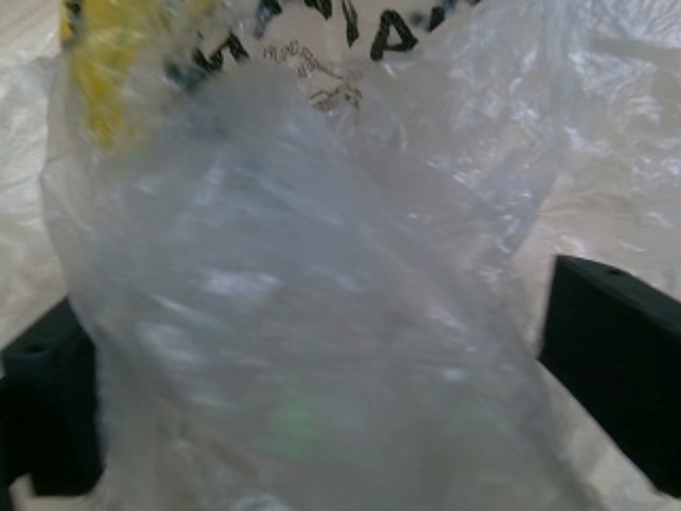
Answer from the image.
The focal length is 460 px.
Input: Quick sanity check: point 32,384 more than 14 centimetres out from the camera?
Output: no
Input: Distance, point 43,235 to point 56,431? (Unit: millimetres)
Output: 43 millimetres
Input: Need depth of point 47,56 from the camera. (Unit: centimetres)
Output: 10 centimetres
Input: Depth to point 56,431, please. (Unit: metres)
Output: 0.06 metres
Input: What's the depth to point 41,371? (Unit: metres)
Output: 0.06 metres
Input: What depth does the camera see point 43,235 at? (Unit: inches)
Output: 3 inches
